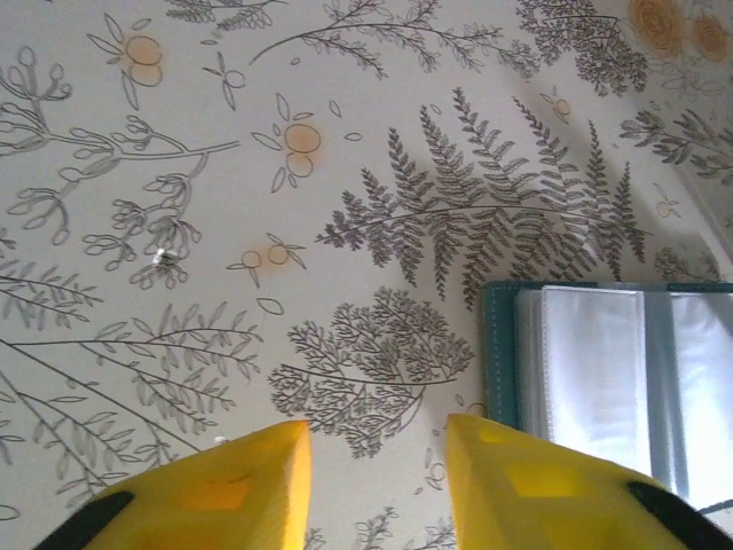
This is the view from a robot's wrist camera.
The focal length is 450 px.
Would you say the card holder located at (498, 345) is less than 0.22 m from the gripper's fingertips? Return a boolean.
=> true
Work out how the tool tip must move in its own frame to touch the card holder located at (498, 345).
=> right 0.047 m / down 0.028 m / forward 0.074 m
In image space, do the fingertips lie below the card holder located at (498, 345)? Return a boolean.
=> true
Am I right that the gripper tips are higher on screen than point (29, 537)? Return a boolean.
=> true
